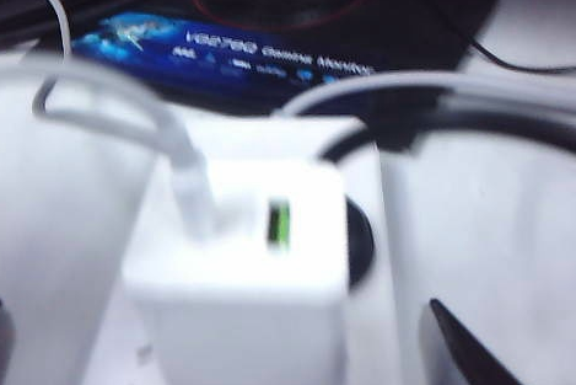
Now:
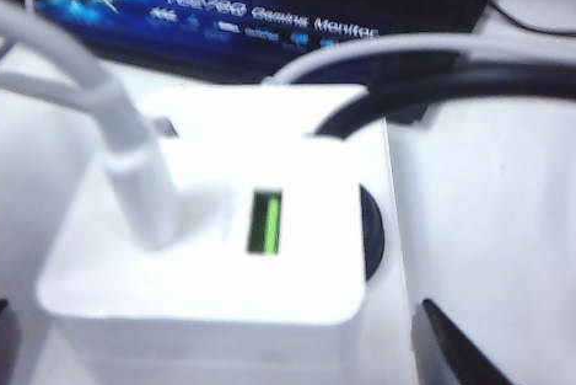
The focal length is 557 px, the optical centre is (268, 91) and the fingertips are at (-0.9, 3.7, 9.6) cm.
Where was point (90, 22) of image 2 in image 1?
[119, 59]
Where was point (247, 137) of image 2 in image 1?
[261, 161]
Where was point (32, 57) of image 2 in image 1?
[72, 93]
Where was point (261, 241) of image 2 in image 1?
[274, 237]
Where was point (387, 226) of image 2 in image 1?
[377, 238]
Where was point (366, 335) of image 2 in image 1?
[359, 330]
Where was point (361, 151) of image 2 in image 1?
[354, 174]
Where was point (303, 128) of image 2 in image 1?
[305, 153]
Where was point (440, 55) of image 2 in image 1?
[427, 90]
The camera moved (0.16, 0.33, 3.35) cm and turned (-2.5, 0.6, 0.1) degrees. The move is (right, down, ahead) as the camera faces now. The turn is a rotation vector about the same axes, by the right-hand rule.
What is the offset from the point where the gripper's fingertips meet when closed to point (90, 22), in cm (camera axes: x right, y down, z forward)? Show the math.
In image 1: (119, 59)
Lens distortion: small
Corrected for the turn = (119, 59) rotated by (2.5, -0.6, -0.1) degrees = (112, 35)
Shift in x = 112 − 90 = 22 px
Pixels from centre = 112 − 268 = -156 px
Depth = (focal length × move right − pixels from centre × move ahead) / shift = (557 × 0.16 − (-156) × 3.35) / 22 = (89.12 − (-522.6)) / 22 = 611.72 / 22 = 27.8 cm
Right of the camera = (x − centre x) × depth / focal length = (90 − 268) × 27.8 / 557 = -8.9 cm
Down from the camera = (y − centre y) × depth / focal length = (22 − 91) × 27.8 / 557 = -3.4 cm
Offset = (right, down, depth) − fingertips = (-8.9, -3.4, 27.8) − (-0.9, 3.7, 9.6) = (-8.0, -7.1, 18.2) cm
Between the fingers? no
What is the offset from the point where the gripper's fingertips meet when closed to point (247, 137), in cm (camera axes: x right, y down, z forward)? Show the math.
In image 1: (261, 161)
Lens distortion: small
Corrected for the turn = (261, 161) rotated by (2.5, -0.6, -0.1) degrees = (255, 136)
Shift in x = 255 − 247 = 8 px, too small to triangulate
Estimated depth ≈ 9.2 cm
Right of the camera = (x − centre x) × depth / focal length = (247 − 268) × 9.2 / 557 = -0.3 cm
Down from the camera = (y − centre y) × depth / focal length = (137 − 91) × 9.2 / 557 = 0.8 cm
Offset = (right, down, depth) − fingertips = (-0.3, 0.8, 9.2) − (-0.9, 3.7, 9.6) = (0.6, -2.9, -0.4) cm
Between the fingers? no
